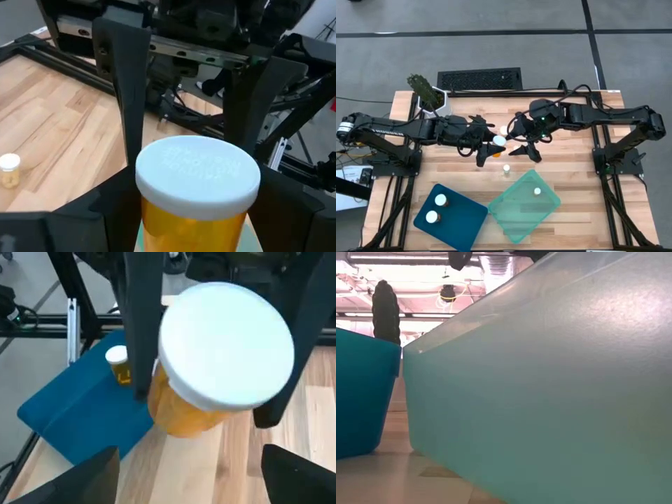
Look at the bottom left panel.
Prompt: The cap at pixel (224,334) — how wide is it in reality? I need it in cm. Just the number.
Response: 5

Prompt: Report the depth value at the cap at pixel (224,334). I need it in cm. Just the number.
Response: 9

